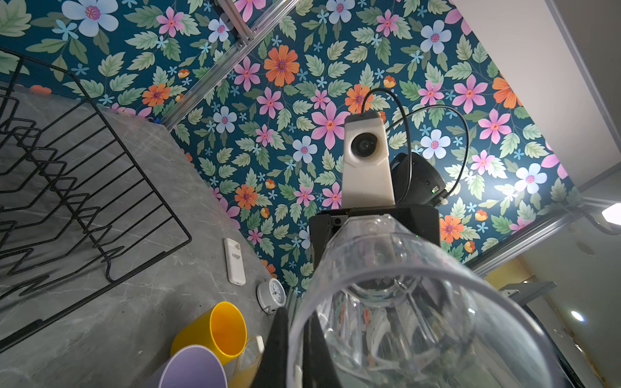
Compute the displacement from the fingertips to the cup at 225,340 in the end-effector frame. Answer: 0.123 m to the left, 0.288 m down, 0.170 m forward
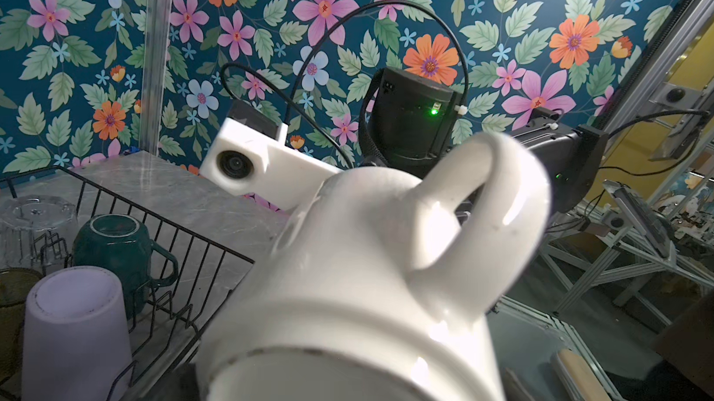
Compute the displacement from the fingertips to the white mug at 346,361 in the end-effector frame. Answer: 0.001 m to the right, 0.037 m up, 0.022 m back
